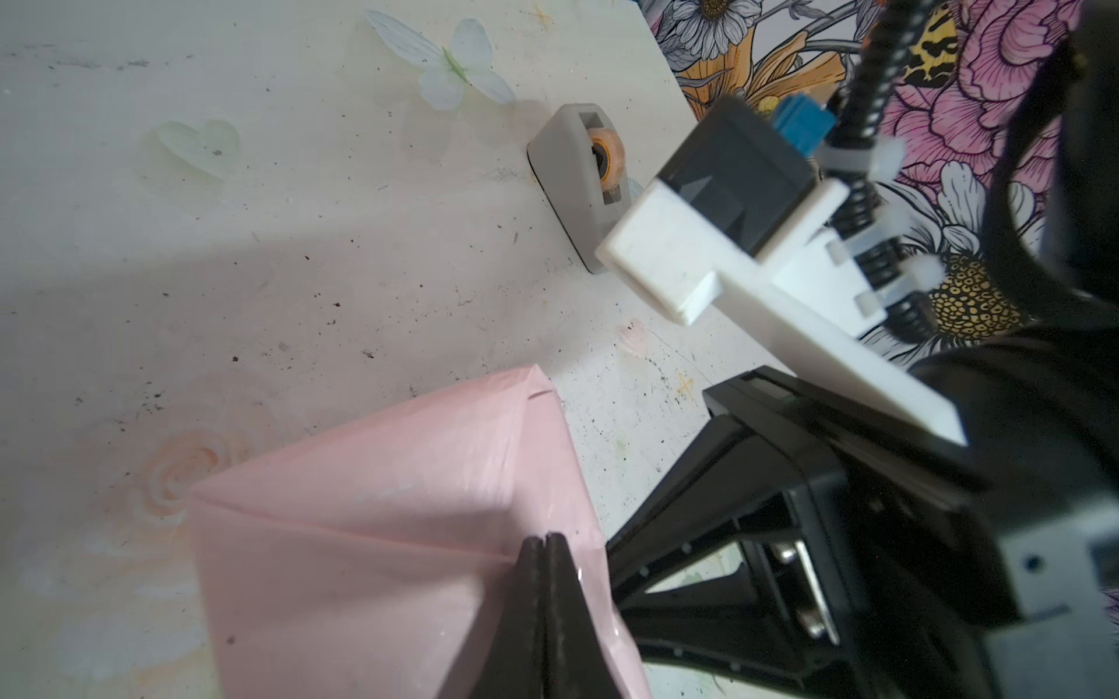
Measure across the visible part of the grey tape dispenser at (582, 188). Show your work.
True span ≈ 6.4 cm
Edges: (551, 205), (625, 166)
Span in the image = √((625 − 551)² + (205 − 166)²) = 84 px
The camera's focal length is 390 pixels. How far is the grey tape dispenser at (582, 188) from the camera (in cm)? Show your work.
Distance = focal length × true span / span in the image = 390 × 6.4 / 84 = 29.7 cm
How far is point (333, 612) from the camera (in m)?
0.074
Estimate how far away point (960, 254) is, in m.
0.428
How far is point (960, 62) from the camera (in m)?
0.386
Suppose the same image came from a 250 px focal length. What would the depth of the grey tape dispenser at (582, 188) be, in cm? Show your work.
Distance = focal length × true span / span in the image = 250 × 6.4 / 84 = 19.0 cm
